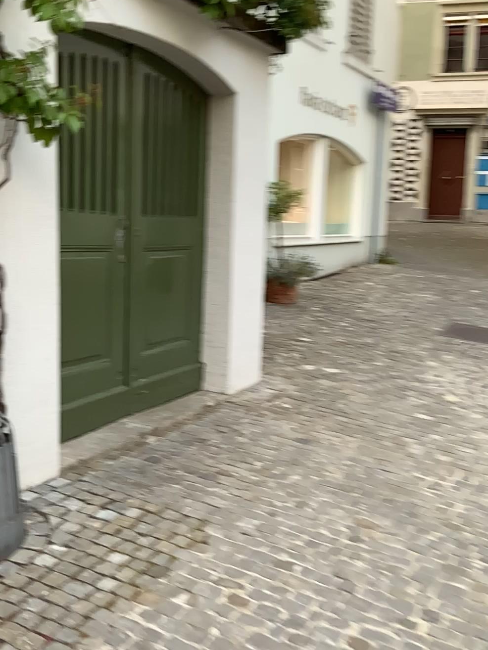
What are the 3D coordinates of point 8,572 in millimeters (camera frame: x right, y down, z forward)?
(-774, 813, 2607)

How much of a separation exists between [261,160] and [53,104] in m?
2.35

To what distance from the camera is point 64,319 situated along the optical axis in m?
3.69

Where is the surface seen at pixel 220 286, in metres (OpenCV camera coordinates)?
(-0.14, -0.23, 4.82)

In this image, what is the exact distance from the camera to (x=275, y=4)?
4350 mm

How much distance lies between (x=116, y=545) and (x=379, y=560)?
98cm

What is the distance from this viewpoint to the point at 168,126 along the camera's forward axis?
4347 mm

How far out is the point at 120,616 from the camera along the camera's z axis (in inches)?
95.6

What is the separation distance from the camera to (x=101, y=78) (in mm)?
3773

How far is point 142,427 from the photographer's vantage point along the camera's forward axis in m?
4.13

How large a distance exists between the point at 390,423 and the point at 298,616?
2.26m

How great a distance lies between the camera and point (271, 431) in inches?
170

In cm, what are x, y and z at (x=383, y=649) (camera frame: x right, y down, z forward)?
(43, 99, 239)

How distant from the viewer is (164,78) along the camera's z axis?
4.25m

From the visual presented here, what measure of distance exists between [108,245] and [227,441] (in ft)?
3.83

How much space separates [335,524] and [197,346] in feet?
6.28

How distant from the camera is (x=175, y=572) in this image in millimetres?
2712
